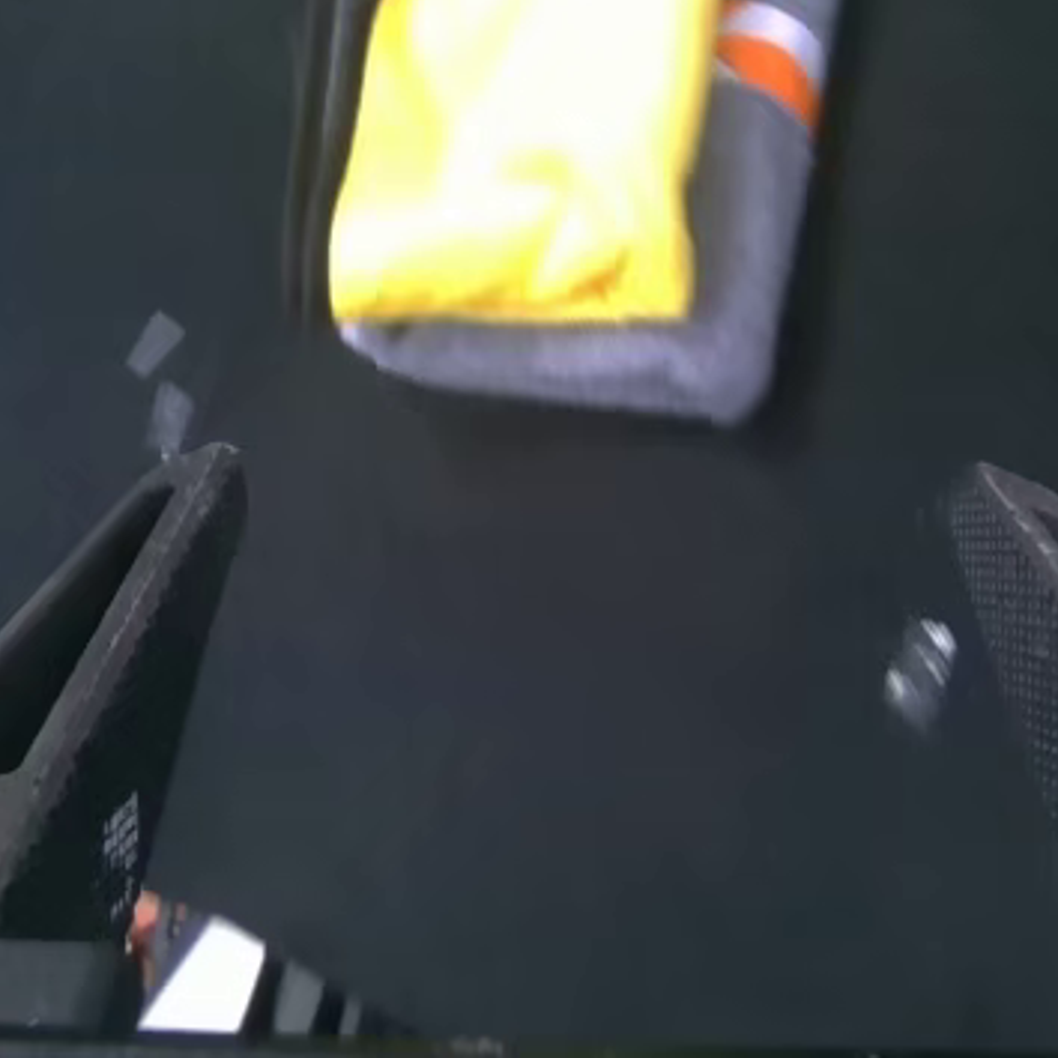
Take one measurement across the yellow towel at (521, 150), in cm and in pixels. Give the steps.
True size ~ 11.2 cm
Edge pixels: (352, 147), (690, 153)
Size in the image = sqrt((690 - 352)**2 + (153 - 147)**2) = 338 px
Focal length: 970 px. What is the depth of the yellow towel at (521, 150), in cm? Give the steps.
Depth = focal length * true size / size in the image = 970 * 11.2 / 338 = 32.1 cm
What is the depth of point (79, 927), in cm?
8.2
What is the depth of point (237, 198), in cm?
43.3
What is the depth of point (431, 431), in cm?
38.4
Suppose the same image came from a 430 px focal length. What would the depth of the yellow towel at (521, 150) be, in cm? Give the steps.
Depth = focal length * true size / size in the image = 430 * 11.2 / 338 = 14.2 cm
